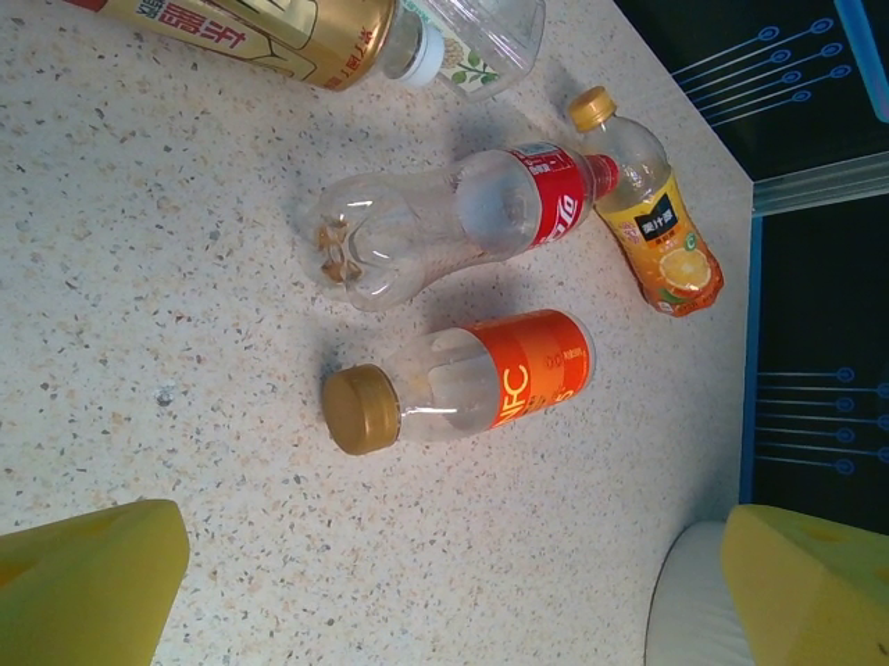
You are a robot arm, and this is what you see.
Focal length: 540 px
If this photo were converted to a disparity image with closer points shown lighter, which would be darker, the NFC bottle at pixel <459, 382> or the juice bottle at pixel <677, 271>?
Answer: The juice bottle
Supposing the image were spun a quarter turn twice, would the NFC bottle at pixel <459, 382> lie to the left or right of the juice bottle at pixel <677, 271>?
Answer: Right
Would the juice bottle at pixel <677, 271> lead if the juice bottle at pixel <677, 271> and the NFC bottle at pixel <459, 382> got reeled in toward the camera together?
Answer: No
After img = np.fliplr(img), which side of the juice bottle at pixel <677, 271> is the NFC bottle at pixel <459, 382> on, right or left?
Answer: Right
